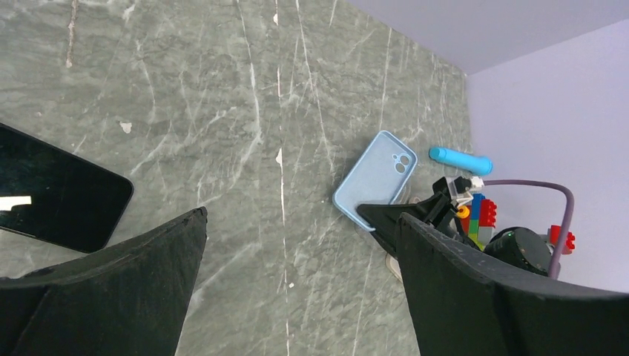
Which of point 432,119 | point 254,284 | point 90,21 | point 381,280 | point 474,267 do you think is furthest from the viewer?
point 432,119

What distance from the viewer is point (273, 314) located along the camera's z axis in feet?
1.26

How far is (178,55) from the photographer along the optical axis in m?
0.34

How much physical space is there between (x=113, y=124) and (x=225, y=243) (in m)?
0.16

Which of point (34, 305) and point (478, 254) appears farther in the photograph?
point (478, 254)

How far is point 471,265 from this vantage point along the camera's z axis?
8.5 cm

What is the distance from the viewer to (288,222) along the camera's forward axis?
0.41m

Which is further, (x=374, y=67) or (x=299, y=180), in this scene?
(x=374, y=67)

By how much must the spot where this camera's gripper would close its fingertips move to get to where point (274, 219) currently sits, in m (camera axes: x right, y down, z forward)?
(-0.042, 0.032, 0.250)

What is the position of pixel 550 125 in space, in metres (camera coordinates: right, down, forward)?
(0.536, -0.123, 0.719)

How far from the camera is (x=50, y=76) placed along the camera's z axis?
0.27m

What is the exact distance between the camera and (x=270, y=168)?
40.5 centimetres

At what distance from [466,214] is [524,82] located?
361mm

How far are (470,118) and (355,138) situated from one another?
500 mm

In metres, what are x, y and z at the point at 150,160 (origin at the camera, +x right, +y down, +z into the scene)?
(-0.160, -0.019, 0.314)

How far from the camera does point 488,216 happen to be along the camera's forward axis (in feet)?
2.21

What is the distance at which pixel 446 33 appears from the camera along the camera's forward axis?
0.67 meters

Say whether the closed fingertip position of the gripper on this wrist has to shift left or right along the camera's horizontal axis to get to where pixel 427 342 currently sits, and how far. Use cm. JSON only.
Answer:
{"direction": "right", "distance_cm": 4.5}

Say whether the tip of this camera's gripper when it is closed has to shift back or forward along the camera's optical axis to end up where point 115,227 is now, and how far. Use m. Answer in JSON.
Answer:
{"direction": "forward", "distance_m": 0.137}

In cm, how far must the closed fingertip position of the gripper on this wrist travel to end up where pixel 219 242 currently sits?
22.8

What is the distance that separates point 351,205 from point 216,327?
23.2 centimetres

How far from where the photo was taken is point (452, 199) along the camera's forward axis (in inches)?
17.63

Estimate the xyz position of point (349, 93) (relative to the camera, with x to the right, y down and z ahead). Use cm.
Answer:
(5.9, -14.2, 52.2)

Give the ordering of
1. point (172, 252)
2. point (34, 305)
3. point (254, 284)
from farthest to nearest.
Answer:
point (254, 284) > point (172, 252) > point (34, 305)

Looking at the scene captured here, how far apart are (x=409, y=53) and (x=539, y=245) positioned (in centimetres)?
45.3

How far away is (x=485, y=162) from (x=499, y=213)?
14.0cm
